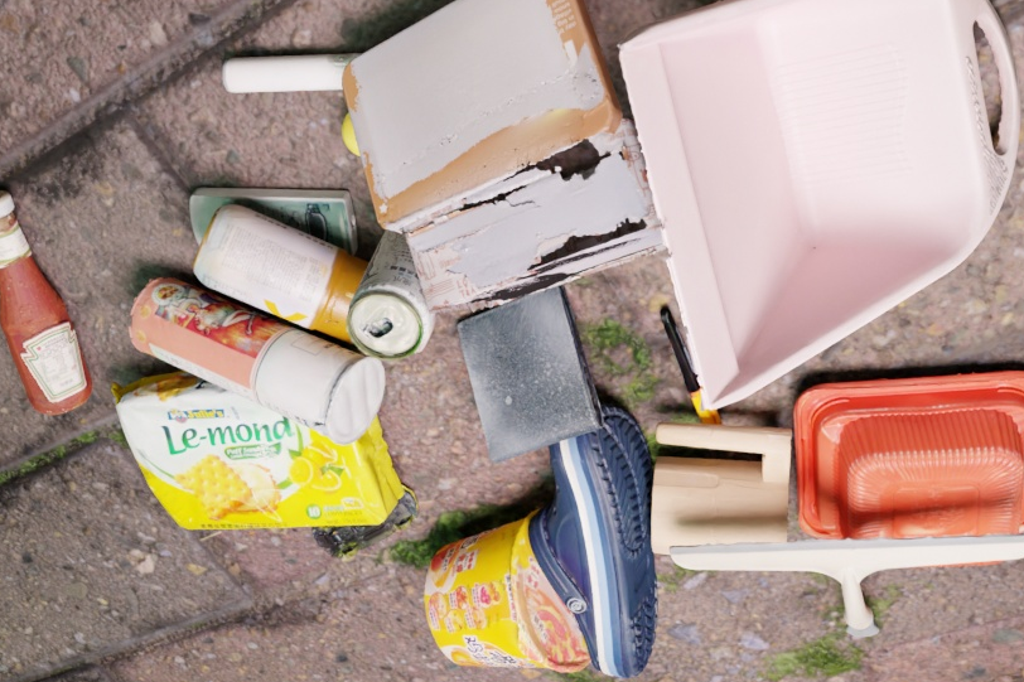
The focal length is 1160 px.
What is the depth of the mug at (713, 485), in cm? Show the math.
Edges: (653, 488), (789, 488)
Actual size parallel to the image plane ≈ 10.9 cm
Apparent size = 789 − 653 = 136 px
Depth = focal length × actual size ÷ apparent size = 1160 × 10.9 ÷ 136 = 93.0 cm
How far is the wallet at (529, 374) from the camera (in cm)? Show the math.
Edges: (504, 303), (549, 445)
Actual size parallel to the image plane ≈ 11.7 cm
Apparent size = √((549 − 504)² + (445 − 303)²) = 149 px
Depth = focal length × actual size ÷ apparent size = 1160 × 11.7 ÷ 149 = 91.1 cm
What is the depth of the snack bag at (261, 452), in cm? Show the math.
Edges: (130, 450), (388, 450)
Actual size parallel to the image plane ≈ 22.8 cm
Apparent size = 388 − 130 = 258 px
Depth = focal length × actual size ÷ apparent size = 1160 × 22.8 ÷ 258 = 102.5 cm
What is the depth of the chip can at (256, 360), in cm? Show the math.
Edges: (131, 309), (379, 410)
Actual size parallel to the image plane ≈ 21.4 cm
Apparent size = √((379 − 131)² + (410 − 309)²) = 268 px
Depth = focal length × actual size ÷ apparent size = 1160 × 21.4 ÷ 268 = 92.6 cm
